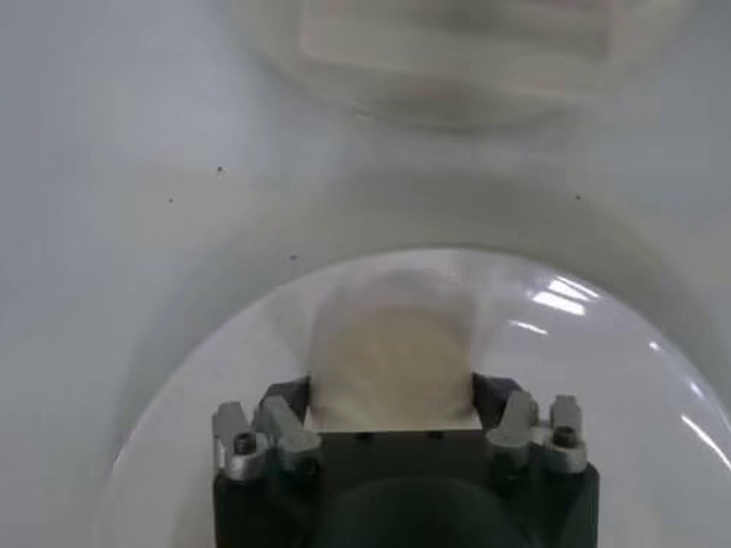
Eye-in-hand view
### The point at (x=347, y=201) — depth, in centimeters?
25.9 cm from the camera.

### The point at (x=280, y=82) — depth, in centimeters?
About 26.6 cm from the camera.

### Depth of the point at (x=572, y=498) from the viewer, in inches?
5.2 in from the camera.

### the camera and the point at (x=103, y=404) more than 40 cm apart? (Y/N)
N.

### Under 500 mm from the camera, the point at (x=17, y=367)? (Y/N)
Y.

